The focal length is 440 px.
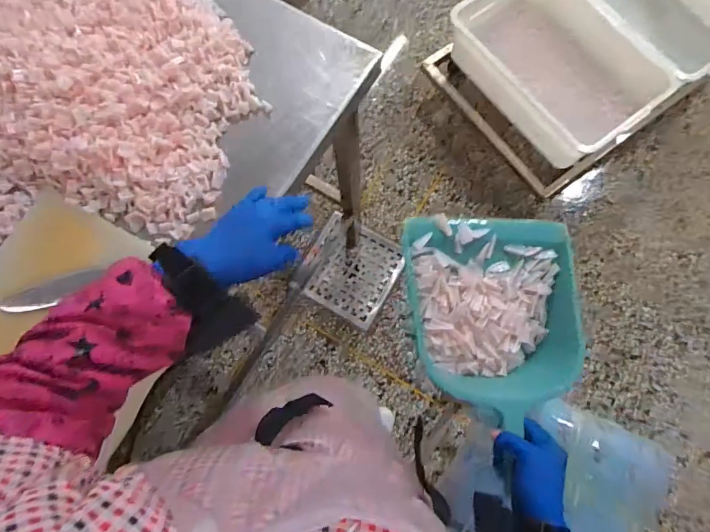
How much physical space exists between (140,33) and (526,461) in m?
0.73

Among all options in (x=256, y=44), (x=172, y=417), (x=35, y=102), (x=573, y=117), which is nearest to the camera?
(x=35, y=102)

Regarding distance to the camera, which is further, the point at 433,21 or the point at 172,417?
the point at 433,21

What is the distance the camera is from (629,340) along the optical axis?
134.4 cm

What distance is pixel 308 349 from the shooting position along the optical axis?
1.35 metres

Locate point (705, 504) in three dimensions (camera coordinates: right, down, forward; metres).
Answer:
(0.990, 0.673, 1.239)

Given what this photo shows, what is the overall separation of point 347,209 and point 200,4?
0.55m

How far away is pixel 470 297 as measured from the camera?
1.896 ft

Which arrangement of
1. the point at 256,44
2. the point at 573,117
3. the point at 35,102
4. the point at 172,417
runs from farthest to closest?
the point at 573,117, the point at 172,417, the point at 256,44, the point at 35,102

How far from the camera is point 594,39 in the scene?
1.33 metres

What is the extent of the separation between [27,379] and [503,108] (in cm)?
139.6

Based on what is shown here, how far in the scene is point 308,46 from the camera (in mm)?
640

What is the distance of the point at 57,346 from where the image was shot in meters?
0.33

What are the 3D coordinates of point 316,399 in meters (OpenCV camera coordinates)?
(-0.048, 0.165, 0.544)

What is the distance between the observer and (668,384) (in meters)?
1.31

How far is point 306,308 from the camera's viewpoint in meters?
1.38

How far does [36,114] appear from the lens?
0.56 meters

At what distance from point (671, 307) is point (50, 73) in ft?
5.37

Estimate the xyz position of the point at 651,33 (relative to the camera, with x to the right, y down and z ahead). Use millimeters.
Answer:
(1038, -817, 1539)

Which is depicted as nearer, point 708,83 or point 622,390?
point 622,390

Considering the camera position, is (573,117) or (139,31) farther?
(573,117)

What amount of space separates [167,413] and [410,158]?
3.649ft

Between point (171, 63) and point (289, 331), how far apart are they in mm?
905
